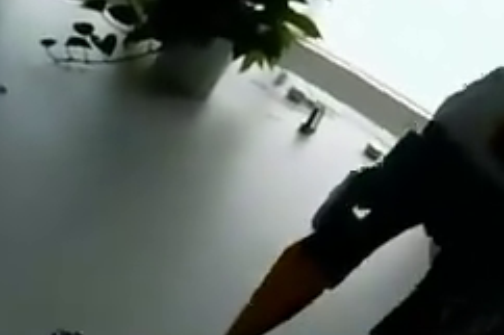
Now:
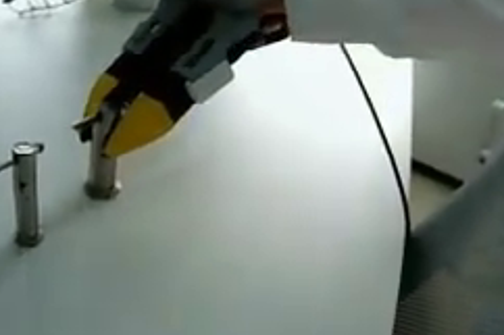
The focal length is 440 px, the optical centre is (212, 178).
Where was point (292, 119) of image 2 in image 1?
hidden
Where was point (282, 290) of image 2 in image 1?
out of view
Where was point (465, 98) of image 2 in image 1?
hidden
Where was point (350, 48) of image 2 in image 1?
hidden
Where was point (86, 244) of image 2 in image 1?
out of view
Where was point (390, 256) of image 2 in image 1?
out of view
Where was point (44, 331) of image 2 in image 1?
out of view
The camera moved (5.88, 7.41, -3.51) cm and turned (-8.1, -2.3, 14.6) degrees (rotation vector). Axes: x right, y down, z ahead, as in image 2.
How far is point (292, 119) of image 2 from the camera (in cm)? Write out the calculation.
Same point in image 1: hidden, so can't triangulate
Depth ≈ 49.1 cm
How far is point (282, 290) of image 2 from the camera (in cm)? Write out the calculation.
Same point in image 1: out of view, so can't triangulate
Depth ≈ 25.9 cm
